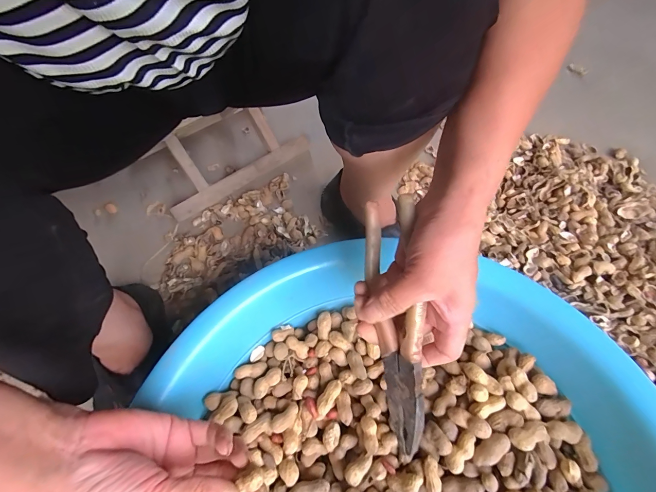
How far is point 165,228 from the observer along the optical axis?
605 millimetres

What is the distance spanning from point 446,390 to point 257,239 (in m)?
0.346

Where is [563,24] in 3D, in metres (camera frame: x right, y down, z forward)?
(0.158, -0.149, 0.219)

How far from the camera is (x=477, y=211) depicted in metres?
0.222

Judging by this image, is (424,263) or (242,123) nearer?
(424,263)

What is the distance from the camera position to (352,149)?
266mm

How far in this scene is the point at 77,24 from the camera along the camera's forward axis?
169 millimetres

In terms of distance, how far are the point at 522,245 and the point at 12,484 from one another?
0.574 metres

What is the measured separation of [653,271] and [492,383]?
329 millimetres

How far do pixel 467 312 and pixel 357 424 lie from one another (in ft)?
0.589

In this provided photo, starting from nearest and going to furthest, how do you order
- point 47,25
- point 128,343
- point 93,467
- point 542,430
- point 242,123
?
1. point 47,25
2. point 93,467
3. point 542,430
4. point 128,343
5. point 242,123

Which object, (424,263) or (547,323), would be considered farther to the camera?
(547,323)

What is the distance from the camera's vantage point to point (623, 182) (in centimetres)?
56.0

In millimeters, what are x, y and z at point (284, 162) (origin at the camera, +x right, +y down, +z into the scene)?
(-81, -155, 608)

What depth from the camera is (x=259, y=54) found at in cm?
35.3

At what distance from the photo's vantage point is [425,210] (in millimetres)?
241

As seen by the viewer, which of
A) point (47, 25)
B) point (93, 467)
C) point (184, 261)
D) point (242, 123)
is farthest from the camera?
point (242, 123)

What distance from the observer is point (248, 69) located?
14.36 inches

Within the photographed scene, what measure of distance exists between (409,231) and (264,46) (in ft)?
0.847

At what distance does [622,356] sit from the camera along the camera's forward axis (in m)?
0.281

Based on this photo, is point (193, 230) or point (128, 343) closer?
point (128, 343)

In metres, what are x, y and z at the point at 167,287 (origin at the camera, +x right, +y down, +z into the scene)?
(-0.242, 0.062, 0.495)

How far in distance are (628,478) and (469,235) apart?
0.253m
